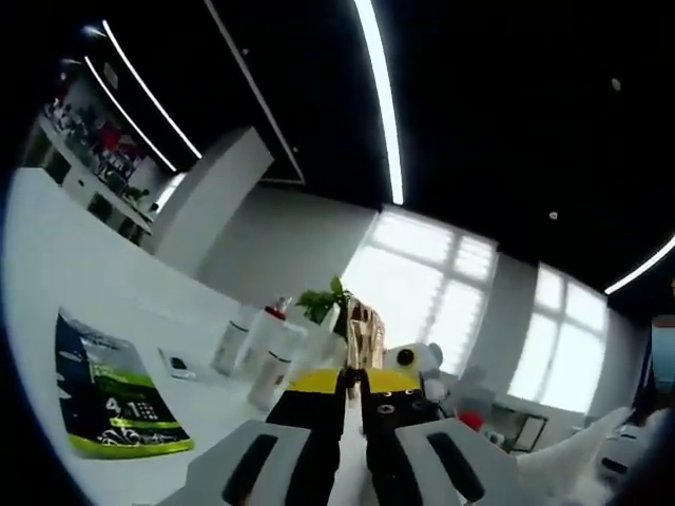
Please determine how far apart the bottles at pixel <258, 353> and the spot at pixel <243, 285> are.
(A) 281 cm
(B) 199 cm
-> A
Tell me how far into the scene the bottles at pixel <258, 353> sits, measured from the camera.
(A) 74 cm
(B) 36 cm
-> B
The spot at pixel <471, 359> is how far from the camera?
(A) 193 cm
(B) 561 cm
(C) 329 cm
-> A
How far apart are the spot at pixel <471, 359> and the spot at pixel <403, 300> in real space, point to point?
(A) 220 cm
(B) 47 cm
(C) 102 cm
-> C
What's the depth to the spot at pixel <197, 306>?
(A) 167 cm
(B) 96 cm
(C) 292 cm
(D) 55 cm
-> D
